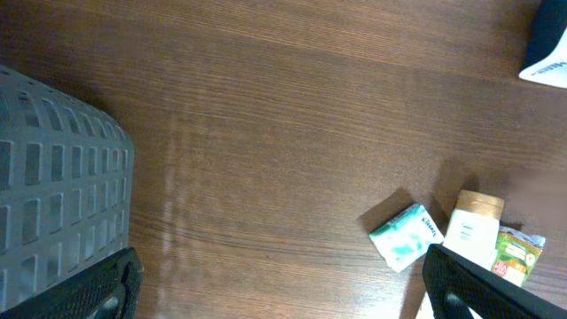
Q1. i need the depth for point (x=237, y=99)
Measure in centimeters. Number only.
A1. 37.1

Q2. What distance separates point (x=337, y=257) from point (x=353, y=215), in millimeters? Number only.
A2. 58

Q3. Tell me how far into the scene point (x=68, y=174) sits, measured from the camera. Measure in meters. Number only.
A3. 0.216

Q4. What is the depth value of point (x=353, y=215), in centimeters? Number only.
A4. 37.9

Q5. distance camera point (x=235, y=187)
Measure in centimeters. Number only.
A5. 37.2

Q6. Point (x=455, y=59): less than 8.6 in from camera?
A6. Nope

